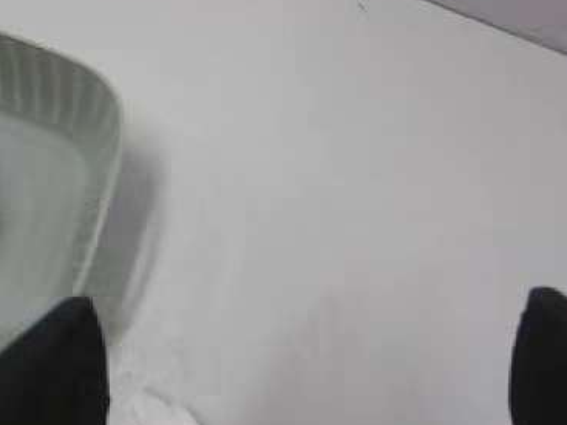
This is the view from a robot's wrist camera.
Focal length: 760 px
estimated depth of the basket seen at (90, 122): 0.405 m.
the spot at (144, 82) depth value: 0.448 m.
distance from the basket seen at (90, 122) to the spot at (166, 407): 0.155 m.
